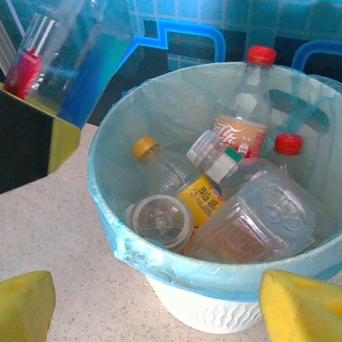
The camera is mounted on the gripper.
Operator: What is the depth value of the orange label at pixel 244,124? Answer in millimetres. Return JSON.
Robot: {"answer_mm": 333}
Operator: i need the depth for the surface at 193,193
Answer in millimetres. Return JSON.
Robot: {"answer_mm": 316}
Operator: Which of the yellow label at pixel 202,199 and the surface at 208,16 is at the front, depth-wise? Return JSON.
Robot: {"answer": "yellow label at pixel 202,199"}
Operator: camera to the surface at 288,8 distance pls
Answer in millimetres. Return JSON.
Robot: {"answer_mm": 383}
Operator: Please tell me the depth of the surface at 0,341 as seen from the camera. Answer in millimetres. Return JSON.
Robot: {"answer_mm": 60}
Operator: Which is nearer to the camera, would you say: the surface at 67,209 or the surface at 205,316? Return JSON.
Robot: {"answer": "surface at 205,316"}
